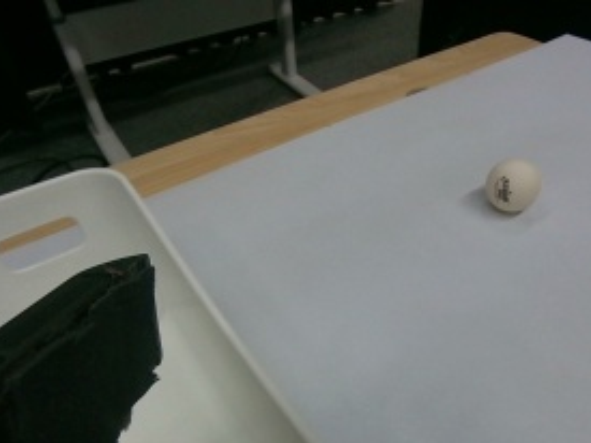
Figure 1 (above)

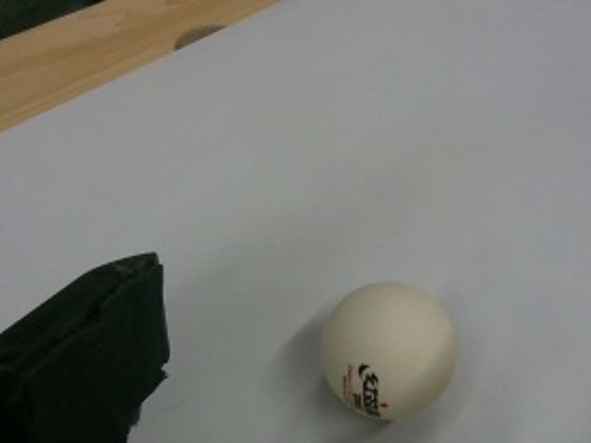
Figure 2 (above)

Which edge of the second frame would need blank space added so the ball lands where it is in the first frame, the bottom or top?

Bottom

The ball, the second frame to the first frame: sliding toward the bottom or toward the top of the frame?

Toward the top

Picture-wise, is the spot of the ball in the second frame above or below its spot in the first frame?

Below

